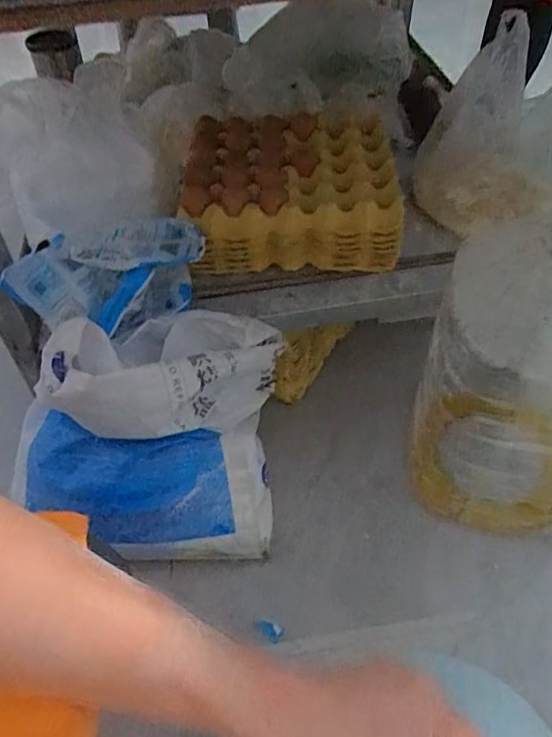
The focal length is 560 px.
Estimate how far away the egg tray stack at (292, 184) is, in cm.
80.9
